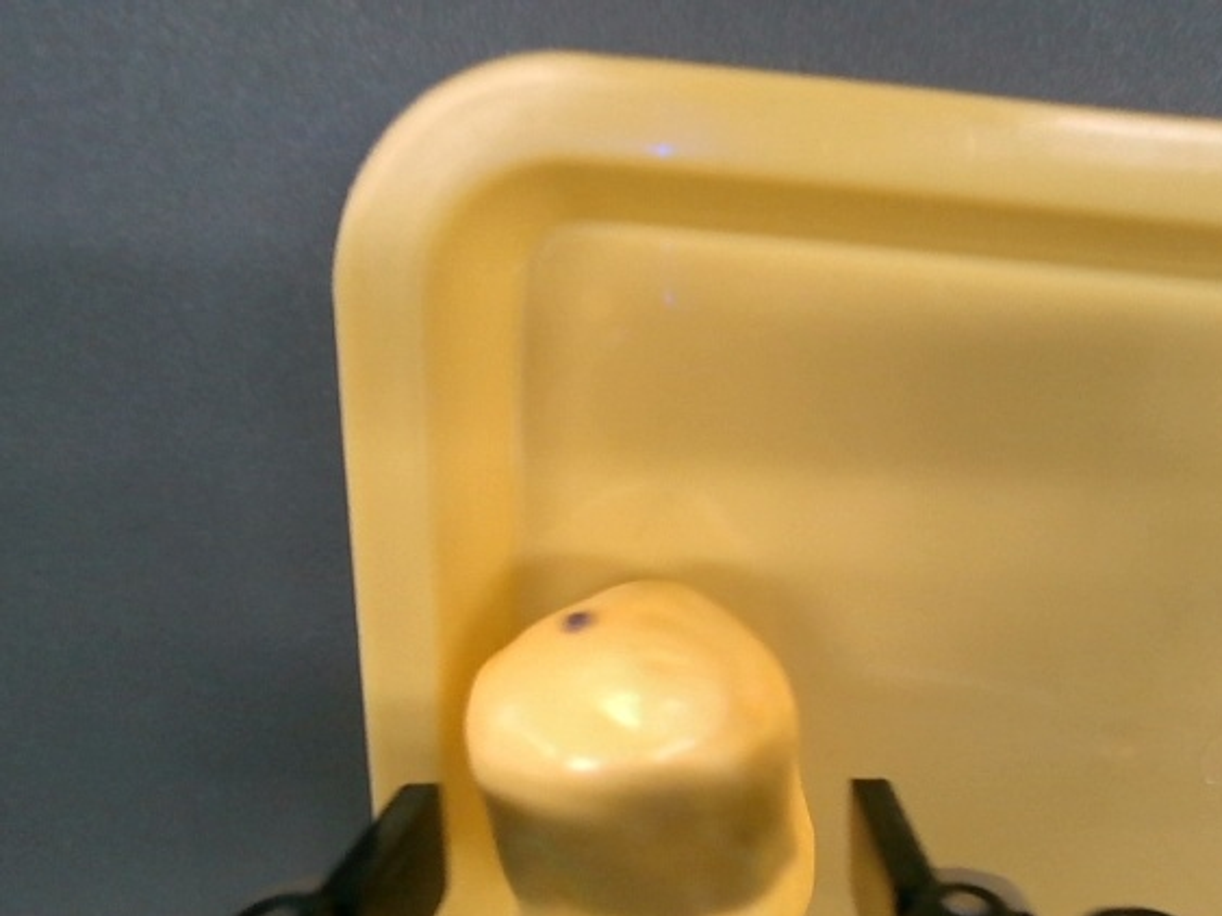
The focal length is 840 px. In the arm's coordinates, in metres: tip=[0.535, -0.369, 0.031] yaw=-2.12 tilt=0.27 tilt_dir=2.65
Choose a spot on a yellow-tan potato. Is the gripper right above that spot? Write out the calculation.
Yellow-tan potato: pixel (643, 773)
Where the gripper would land: (648, 848)
Offset right in the image: about 0.001 m
Offset up in the image: about 0.027 m
Image right, in the arm's axes = (cos(yaw), sin(yaw)) = (cos(-2.12), sin(-2.12)) = (-0.522, -0.853)
Image up, in the arm's axes = (-sin(yaw), cos(yaw)) = (0.853, -0.522)
Move = offset right * image right + offset up * image up = 0.001 * (-0.522, -0.853) + 0.027 * (0.853, -0.522) = (0.023, -0.015) m
Goal = tip + move = (0.535, -0.369) + (0.023, -0.015) = (0.558, -0.384) m
Distance to move = sqrt(0.023^2 + (-0.015)^2) = 0.027 m
Lined up (within 0.02 m)? 0.027 >= 0.02, so no
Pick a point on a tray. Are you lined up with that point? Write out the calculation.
Tray: pixel (1045, 435)
Where the gripper would land: (648, 848)
Offset right in the image: about 0.082 m
Offset up in the image: about 0.073 m
Image right, in the arm's axes = (cos(yaw), sin(yaw)) = (cos(-2.12), sin(-2.12)) = (-0.522, -0.853)
Image up, in the arm's axes = (-sin(yaw), cos(yaw)) = (0.853, -0.522)
Move = offset right * image right + offset up * image up = 0.082 * (-0.522, -0.853) + 0.073 * (0.853, -0.522) = (0.019, -0.108) m
Goal = tip + move = (0.535, -0.369) + (0.019, -0.108) = (0.554, -0.477) m
Distance to move = sqrt(0.019^2 + (-0.108)^2) = 0.110 m
Lined up (within 0.02 m)? 0.110 >= 0.02, so no
